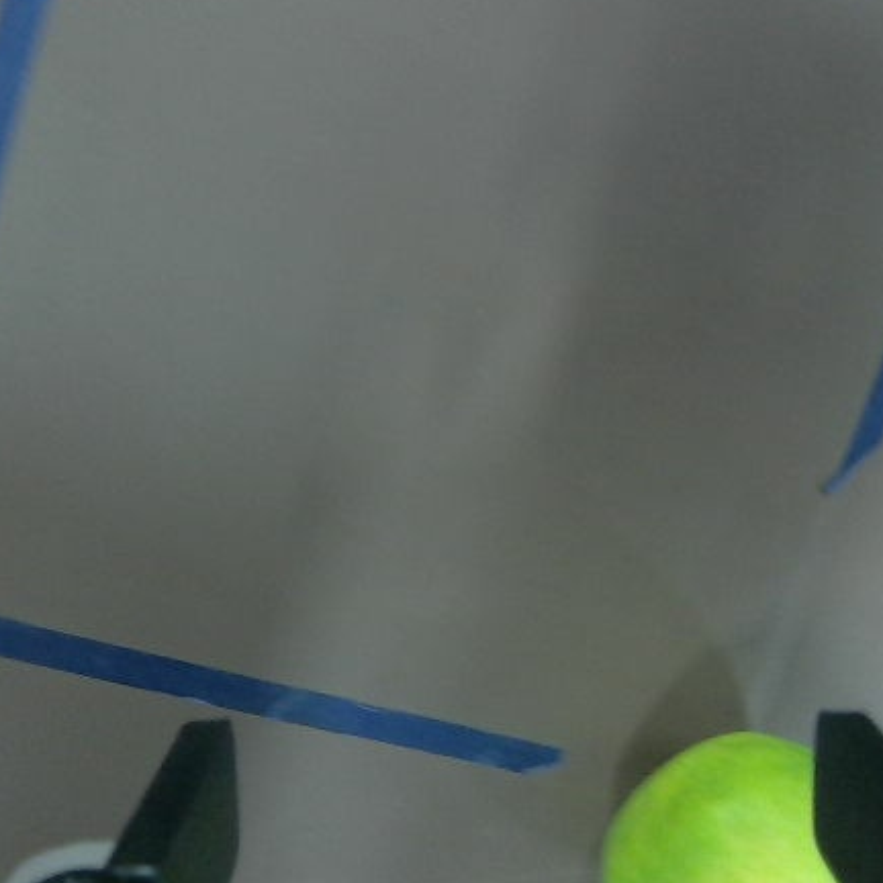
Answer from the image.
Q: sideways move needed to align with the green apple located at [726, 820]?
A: Maybe 2.5 in right.
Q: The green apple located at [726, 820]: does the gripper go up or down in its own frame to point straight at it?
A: Move down.
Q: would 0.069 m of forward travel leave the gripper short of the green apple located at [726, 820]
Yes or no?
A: Yes
